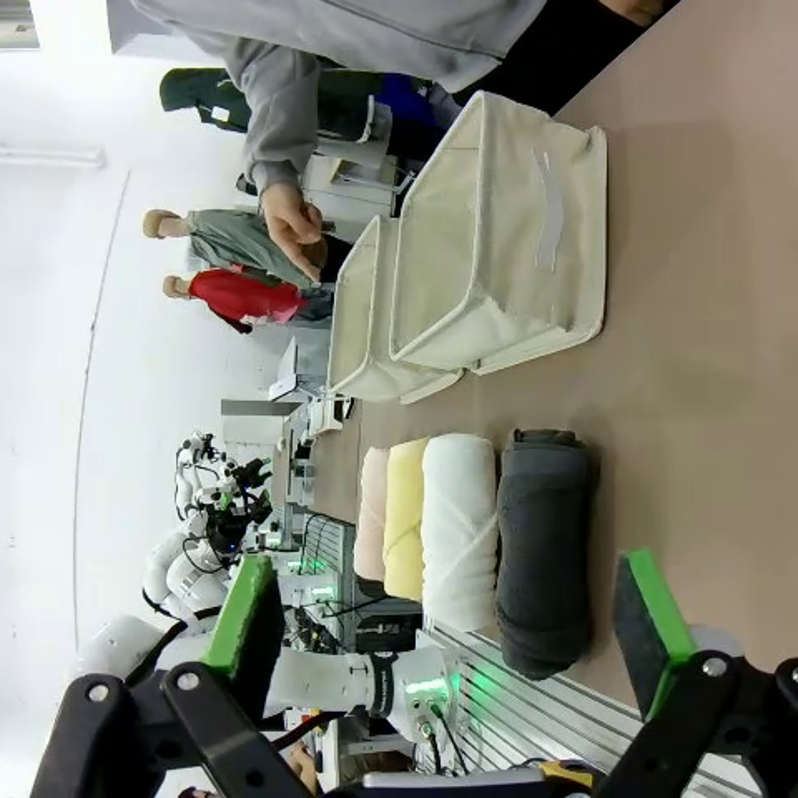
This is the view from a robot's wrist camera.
Query: Someone sharing the camera's viewpoint is told to glance toward the dark grey towel @ column 544, row 491. With 12 o'clock straight ahead, should they glance nearer 9 o'clock or 3 o'clock?
Result: 3 o'clock
Query: Would the horizontal pixel coordinate of the centre be larger than that of the dark grey towel @ column 544, row 491?
Result: no
